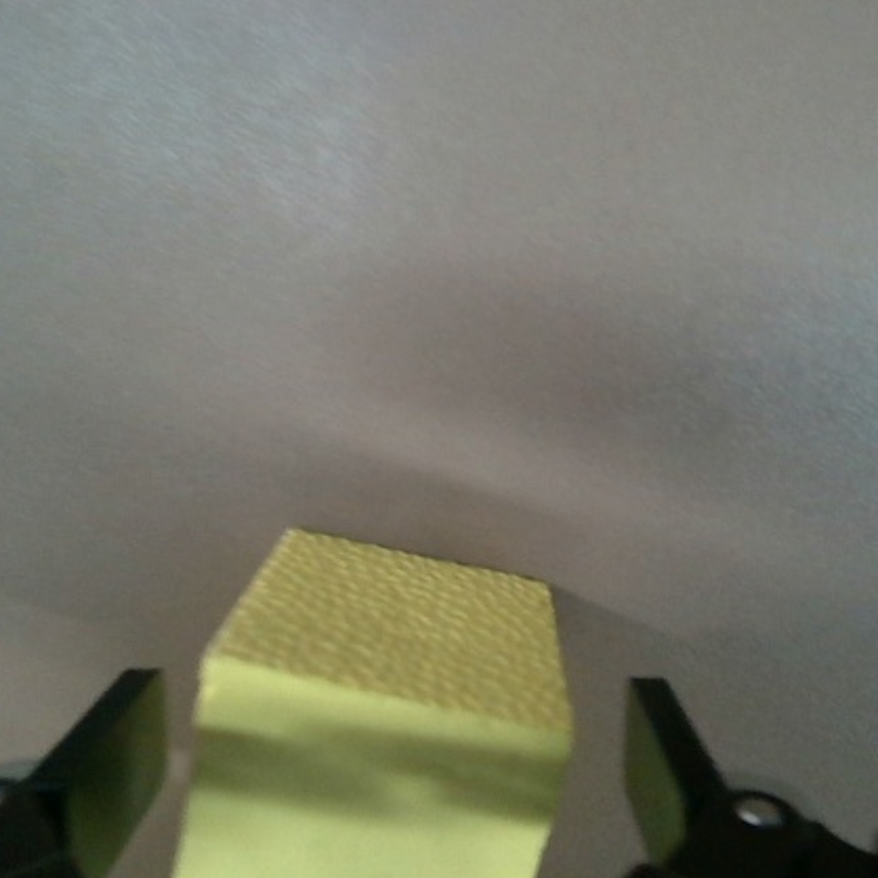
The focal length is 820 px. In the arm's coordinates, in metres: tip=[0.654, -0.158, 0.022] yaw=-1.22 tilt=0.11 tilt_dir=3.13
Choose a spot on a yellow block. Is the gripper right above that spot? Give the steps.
Yellow block: pixel (383, 715)
Spot straight below the gripper: (396, 722)
Offset right in the image ≈ 0.002 m
Offset up in the image ≈ 0.022 m
Image right, in the arm's axes = (cos(yaw), sin(yaw)) = (cos(-1.22), sin(-1.22)) = (0.344, -0.939)
Image up, in the arm's axes = (-sin(yaw), cos(yaw)) = (0.939, 0.344)
Move = offset right × image right + offset up × image up = 0.002 × (0.344, -0.939) + 0.022 × (0.939, 0.344) = (0.021, 0.006) m
Target = tip + move = (0.654, -0.158) + (0.021, 0.006) = (0.675, -0.152) m
Distance to move = √(0.021² + 0.006²) = 0.022 m
Lined up (within 0.02 m)? 0.022 ≥ 0.02, so no
